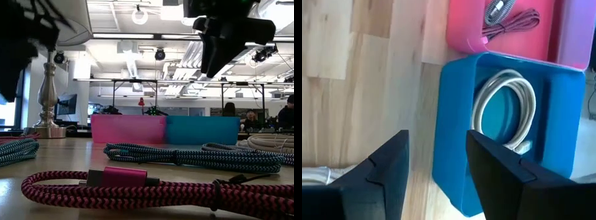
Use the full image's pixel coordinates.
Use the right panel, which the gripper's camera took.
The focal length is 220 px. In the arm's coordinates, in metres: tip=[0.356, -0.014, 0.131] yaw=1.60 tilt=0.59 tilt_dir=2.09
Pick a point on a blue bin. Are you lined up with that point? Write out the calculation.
Blue bin: pixel (565, 134)
Going straight down, the gripper lands at: (363, 107)
Error right in the picture ≈ 0.339 m
Error up in the picture ≈ -0.063 m
Picture right, in the arm's axes = (cos(yaw), sin(yaw)) = (cos(1.60), sin(1.60)) = (-0.029, 1.000)
Picture up, in the arm's axes = (-sin(yaw), cos(yaw)) = (-1.000, -0.029)
Move = error right * picture right + error up * picture up = 0.339 * (-0.029, 1.000) + (-0.063) * (-1.000, -0.029) = (0.053, 0.341) m
Target = tip + move = (0.356, -0.014) + (0.053, 0.341) = (0.409, 0.327) m
Length of the move = sqrt(0.053^2 + 0.341^2) = 0.345 m
Lined up (within 0.02 m)? 0.345 >= 0.02, so no
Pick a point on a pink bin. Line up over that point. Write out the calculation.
Pink bin: pixel (575, 22)
Going straight down, the gripper lands at: (363, 107)
Error right in the picture ≈ 0.360 m
Error up in the picture ≈ 0.132 m
Picture right, in the arm's axes = (cos(yaw), sin(yaw)) = (cos(1.60), sin(1.60)) = (-0.029, 1.000)
Picture up, in the arm's axes = (-sin(yaw), cos(yaw)) = (-1.000, -0.029)
Move = error right * picture right + error up * picture up = 0.360 * (-0.029, 1.000) + 0.132 * (-1.000, -0.029) = (-0.142, 0.356) m
Target = tip + move = (0.356, -0.014) + (-0.142, 0.356) = (0.214, 0.342) m
Length of the move = sqrt((-0.142)^2 + 0.356^2) = 0.383 m
Lined up before the move (within 0.02 m)? 0.383 >= 0.02, so no
